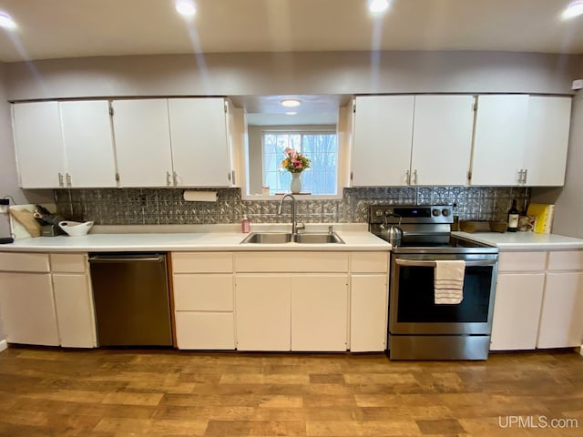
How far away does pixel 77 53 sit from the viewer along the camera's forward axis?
2.07 meters

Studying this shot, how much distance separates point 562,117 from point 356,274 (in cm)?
222

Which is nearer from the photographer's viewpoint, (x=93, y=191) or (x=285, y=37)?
(x=285, y=37)

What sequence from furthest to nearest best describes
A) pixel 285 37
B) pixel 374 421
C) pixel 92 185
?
pixel 92 185, pixel 285 37, pixel 374 421

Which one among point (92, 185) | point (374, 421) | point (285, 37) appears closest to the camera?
point (374, 421)

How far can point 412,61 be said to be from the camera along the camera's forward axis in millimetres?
2082

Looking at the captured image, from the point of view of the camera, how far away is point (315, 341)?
2.04 metres

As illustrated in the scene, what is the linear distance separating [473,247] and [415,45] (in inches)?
64.5

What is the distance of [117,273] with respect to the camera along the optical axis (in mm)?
2006

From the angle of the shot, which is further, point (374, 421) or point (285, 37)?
point (285, 37)

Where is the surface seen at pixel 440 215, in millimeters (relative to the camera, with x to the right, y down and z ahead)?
(1382, -30, 2387)

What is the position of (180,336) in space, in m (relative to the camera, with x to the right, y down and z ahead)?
(-0.89, 0.95, 2.07)

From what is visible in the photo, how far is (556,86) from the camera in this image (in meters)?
2.13

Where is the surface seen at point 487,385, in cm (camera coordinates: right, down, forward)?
(135, 115, 177)

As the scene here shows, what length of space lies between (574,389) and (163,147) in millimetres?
3513

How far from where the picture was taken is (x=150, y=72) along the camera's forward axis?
212 cm

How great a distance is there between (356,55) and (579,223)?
2319 mm

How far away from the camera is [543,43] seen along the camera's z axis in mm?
1971

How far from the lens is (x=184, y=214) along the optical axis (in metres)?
2.58

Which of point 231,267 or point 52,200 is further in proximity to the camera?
point 52,200

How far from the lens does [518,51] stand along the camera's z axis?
208 centimetres

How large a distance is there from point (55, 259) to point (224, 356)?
1.54m

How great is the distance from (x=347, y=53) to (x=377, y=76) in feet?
1.02
